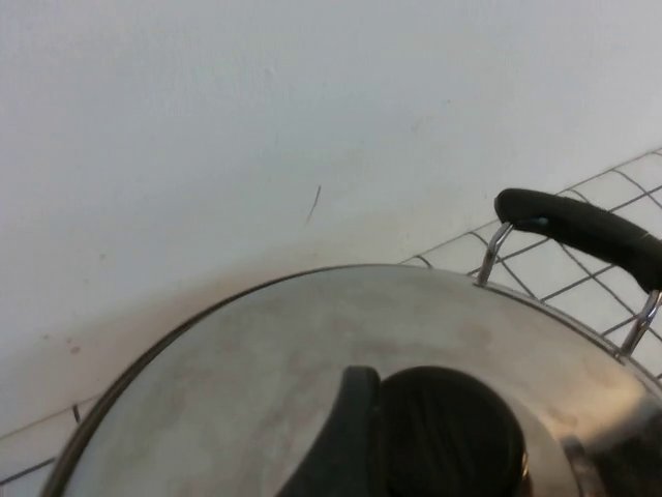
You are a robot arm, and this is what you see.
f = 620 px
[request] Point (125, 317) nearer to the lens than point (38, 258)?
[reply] no
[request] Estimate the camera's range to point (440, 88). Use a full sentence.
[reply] Along the camera's viewing axis, point (440, 88) is 14 in out.
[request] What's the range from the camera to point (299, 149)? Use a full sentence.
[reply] In camera coordinates, point (299, 149) has a depth of 13 in.
